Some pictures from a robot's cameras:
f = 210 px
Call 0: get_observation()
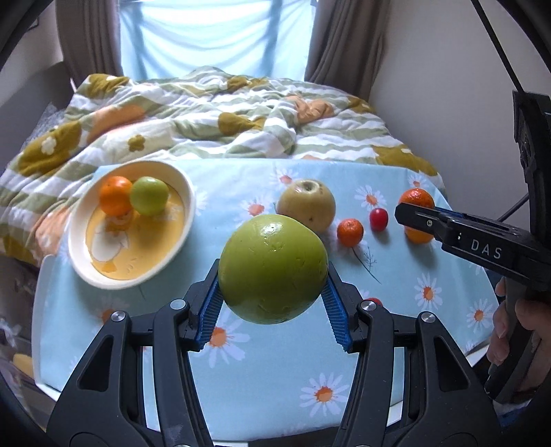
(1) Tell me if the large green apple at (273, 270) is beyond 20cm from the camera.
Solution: Nope
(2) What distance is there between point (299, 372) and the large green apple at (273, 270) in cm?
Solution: That's roughly 16.9cm.
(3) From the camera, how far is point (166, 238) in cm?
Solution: The depth is 23.6cm.
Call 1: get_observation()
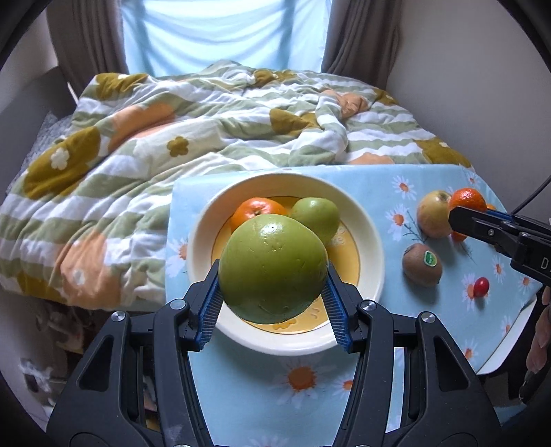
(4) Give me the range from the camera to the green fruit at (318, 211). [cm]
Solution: The green fruit at (318, 211) sits about 20.0cm away.
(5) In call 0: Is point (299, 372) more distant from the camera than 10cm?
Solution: Yep
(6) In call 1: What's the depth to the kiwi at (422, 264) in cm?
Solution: 19.6cm.
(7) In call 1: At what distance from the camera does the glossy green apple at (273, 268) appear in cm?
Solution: The depth is 8.1cm.
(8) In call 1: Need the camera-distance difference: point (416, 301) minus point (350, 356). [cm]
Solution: About 3.3cm further away.
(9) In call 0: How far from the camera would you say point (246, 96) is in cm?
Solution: Roughly 89.5cm.
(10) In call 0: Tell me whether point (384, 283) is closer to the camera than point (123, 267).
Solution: Nope
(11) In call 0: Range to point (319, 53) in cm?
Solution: Roughly 105.8cm.
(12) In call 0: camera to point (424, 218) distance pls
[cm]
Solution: I'd say 13.0cm.
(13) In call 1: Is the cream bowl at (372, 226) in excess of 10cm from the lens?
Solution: Yep
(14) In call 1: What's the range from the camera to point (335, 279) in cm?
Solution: It's roughly 9.7cm from the lens.
